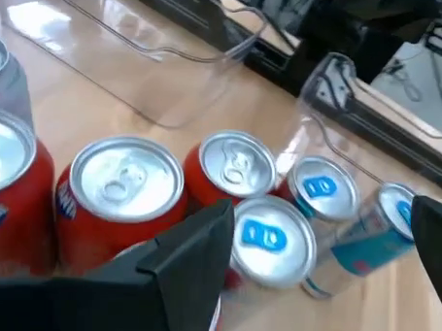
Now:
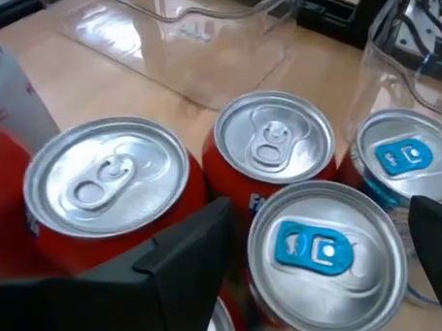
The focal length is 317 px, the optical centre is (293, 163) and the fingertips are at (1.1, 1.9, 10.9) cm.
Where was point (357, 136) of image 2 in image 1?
[294, 170]
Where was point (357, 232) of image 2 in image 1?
[289, 230]
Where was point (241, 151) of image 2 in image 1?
[216, 171]
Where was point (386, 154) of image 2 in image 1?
[309, 184]
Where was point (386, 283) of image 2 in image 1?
[302, 259]
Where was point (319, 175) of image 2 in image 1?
[267, 193]
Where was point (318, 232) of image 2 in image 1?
[267, 227]
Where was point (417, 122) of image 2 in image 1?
[330, 166]
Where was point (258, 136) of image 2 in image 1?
[228, 162]
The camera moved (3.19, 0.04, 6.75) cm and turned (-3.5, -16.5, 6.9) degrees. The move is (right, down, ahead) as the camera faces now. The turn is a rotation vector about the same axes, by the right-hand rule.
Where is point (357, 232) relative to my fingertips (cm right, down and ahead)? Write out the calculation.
Same point in image 1: (289, 230)
Lens distortion: small
With the camera's turn undone = (289, 230) rotated by (3.5, 16.5, -6.9) degrees = (389, 207)
Parallax in x = 389 - 357 = 32 px
Pixels from centre = 389 - 293 = 96 px
Depth = (focal length * move right - pixels from centre * move ahead) / parallax = (317 * 3.19 - 96 * 6.75) / 32 = (1011.23 - 648) / 32 = 363.23 / 32 = 11.4 cm
Right of the camera = (x - centre x) * depth / focal length = (357 - 293) * 11.4 / 317 = 2.3 cm
Down from the camera = (y - centre y) * depth / focal length = (232 - 163) * 11.4 / 317 = 2.5 cm
From the fingertips = (right, down, depth) - fingertips = (2.3, 2.5, 11.4) - (1.1, 1.9, 10.9) = (1.2, 0.6, 0.5) cm
Would closing now pinch that exact spot? yes
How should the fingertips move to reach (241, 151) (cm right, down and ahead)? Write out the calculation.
Same point in image 1: (216, 171)
Lens distortion: small
With the camera's turn undone = (216, 171) rotated by (3.5, 16.5, -6.9) degrees = (309, 155)
Parallax in x = 309 - 241 = 68 px
Pixels from centre = 309 - 293 = 16 px
Depth = (focal length * move right - pixels from centre * move ahead) / parallax = (317 * 3.19 - 16 * 6.75) / 68 = (1011.23 - 108) / 68 = 903.23 / 68 = 13.3 cm
Right of the camera = (x - centre x) * depth / focal length = (241 - 293) * 13.3 / 317 = -2.2 cm
Down from the camera = (y - centre y) * depth / focal length = (151 - 163) * 13.3 / 317 = -0.5 cm
From the fingertips = (right, down, depth) - fingertips = (-2.2, -0.5, 13.3) - (1.1, 1.9, 10.9) = (-3.3, -2.4, 2.4) cm
Would closing now pinch that exact spot? no
